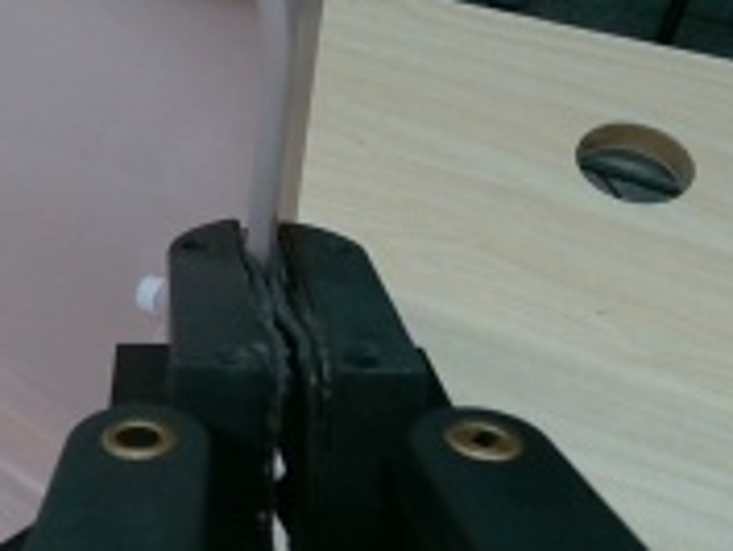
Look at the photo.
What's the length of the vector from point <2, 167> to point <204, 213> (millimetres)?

Looks like 48 millimetres.

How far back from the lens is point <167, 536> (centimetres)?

Roughly 6.0 centimetres.

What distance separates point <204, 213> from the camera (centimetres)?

It's roughly 15.1 centimetres from the lens.

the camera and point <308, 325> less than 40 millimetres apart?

no

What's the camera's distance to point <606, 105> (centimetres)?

That's 45.5 centimetres.

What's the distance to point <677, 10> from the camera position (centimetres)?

Approximately 134.4 centimetres.

